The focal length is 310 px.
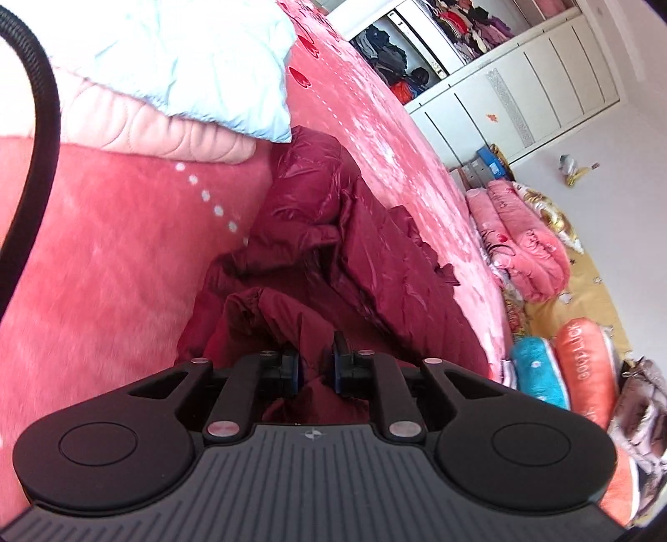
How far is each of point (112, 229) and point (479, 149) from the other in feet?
8.237

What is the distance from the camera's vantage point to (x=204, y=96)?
0.153m

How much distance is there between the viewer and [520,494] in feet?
0.114

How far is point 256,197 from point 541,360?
83.1 cm

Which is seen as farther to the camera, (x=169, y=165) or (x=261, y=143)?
(x=261, y=143)

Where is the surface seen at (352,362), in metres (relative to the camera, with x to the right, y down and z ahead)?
(0.013, 0.036, 0.109)

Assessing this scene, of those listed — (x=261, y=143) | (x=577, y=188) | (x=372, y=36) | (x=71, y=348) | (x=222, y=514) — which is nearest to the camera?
(x=222, y=514)

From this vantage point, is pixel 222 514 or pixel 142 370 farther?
pixel 142 370

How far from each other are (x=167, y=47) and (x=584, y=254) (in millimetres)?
1724

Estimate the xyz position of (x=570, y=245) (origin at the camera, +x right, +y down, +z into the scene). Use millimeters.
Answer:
(1157, -88, 1066)

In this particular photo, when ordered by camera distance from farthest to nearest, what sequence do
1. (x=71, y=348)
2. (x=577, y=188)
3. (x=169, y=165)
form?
1. (x=577, y=188)
2. (x=169, y=165)
3. (x=71, y=348)

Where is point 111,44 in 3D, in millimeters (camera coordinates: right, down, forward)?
(-110, -118, 106)

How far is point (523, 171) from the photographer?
1927 millimetres

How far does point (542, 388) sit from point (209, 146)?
0.861 metres

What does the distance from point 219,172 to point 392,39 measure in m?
2.306

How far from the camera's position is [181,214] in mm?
195

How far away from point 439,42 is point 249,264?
7.756 ft

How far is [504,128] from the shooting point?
1.895m

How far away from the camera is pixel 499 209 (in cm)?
122.6

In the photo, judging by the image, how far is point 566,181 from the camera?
4.951 ft

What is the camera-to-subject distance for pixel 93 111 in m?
0.134

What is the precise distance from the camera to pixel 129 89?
0.131 m

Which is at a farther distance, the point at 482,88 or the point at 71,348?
the point at 482,88
